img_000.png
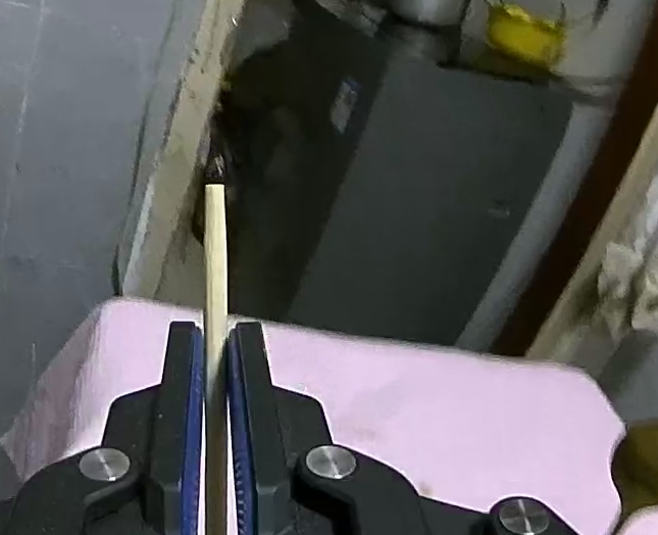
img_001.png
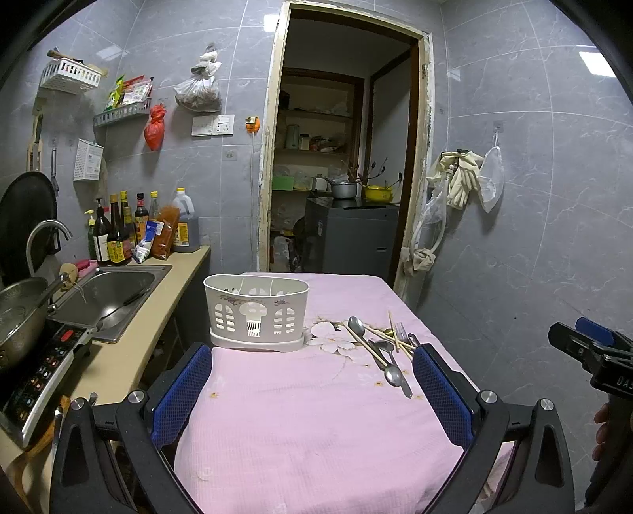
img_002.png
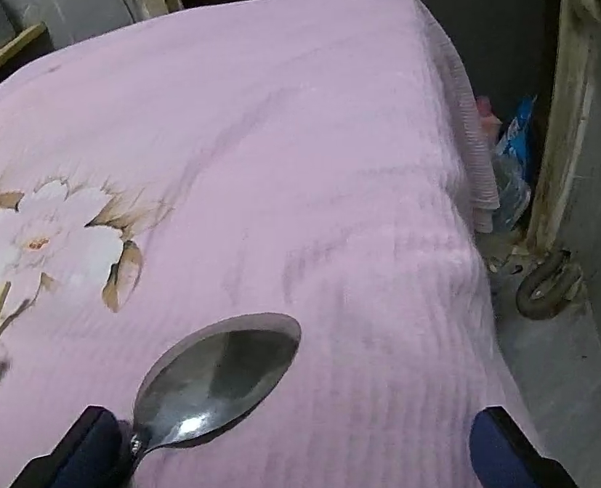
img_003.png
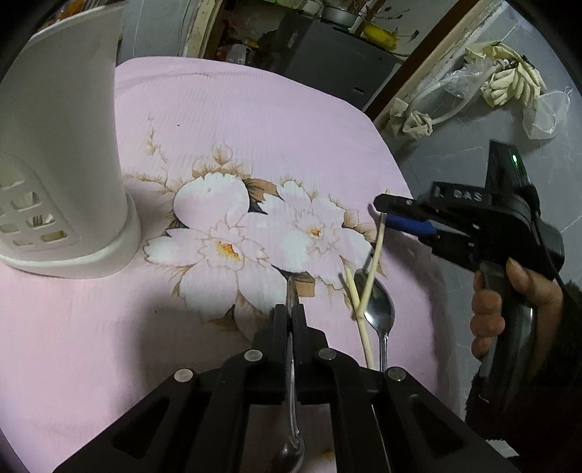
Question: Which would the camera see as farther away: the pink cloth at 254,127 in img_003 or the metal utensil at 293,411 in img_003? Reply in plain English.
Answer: As for the pink cloth at 254,127 in img_003 and the metal utensil at 293,411 in img_003, the farther away is the pink cloth.

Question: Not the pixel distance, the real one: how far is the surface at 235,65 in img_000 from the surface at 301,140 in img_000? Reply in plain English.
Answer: distance from the surface at 235,65 in img_000 to the surface at 301,140 in img_000 is roughly 0.637 m

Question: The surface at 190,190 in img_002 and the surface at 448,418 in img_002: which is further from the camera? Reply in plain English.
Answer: Of the surface at 190,190 in img_002 and the surface at 448,418 in img_002, the one sitting further away is the surface at 190,190 in img_002.

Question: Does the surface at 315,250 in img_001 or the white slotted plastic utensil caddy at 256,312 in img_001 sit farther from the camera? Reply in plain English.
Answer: Comparing the white slotted plastic utensil caddy at 256,312 in img_001 and the surface at 315,250 in img_001, the more distant object is the surface at 315,250 in img_001.

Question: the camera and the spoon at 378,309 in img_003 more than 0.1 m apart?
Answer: Yes.

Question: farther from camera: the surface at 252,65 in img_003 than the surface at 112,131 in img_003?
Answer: Yes.

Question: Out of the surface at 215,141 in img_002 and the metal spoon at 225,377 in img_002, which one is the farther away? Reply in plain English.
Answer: Of the surface at 215,141 in img_002 and the metal spoon at 225,377 in img_002, the one sitting further away is the surface at 215,141 in img_002.

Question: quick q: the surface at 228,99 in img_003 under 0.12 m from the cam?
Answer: No.

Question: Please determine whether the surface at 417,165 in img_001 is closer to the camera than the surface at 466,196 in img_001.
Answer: No.

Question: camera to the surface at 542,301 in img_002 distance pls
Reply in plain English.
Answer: The surface at 542,301 in img_002 lies at roughly 0.868 m from the camera.

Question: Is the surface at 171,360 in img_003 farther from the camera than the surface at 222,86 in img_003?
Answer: No.

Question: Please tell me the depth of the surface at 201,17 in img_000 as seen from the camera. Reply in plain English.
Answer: The surface at 201,17 in img_000 is at a depth of 0.594 m.

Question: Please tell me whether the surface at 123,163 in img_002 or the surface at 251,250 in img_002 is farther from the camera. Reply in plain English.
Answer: Of the two, the surface at 123,163 in img_002 and the surface at 251,250 in img_002, the farther is the surface at 123,163 in img_002.

